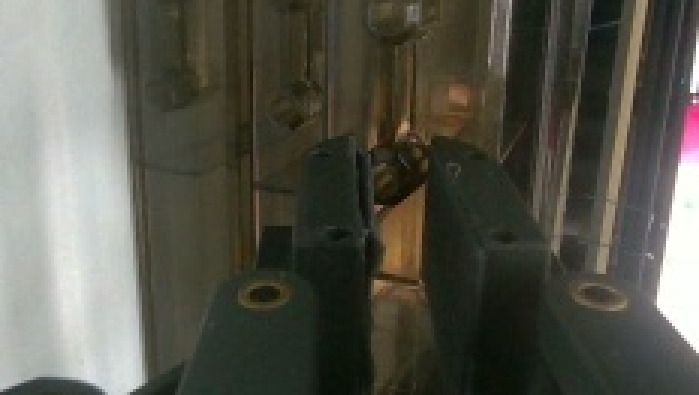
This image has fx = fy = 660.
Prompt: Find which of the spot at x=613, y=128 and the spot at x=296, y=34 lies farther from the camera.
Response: spot at x=613, y=128

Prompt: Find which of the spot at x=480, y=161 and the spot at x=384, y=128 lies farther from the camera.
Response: spot at x=384, y=128

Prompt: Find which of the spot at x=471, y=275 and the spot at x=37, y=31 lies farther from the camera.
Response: spot at x=37, y=31

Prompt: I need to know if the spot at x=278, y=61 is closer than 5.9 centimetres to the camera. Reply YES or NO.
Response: NO

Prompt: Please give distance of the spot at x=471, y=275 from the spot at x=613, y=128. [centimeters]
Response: 130.1

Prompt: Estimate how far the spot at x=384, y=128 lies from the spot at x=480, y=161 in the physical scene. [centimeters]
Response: 3.4

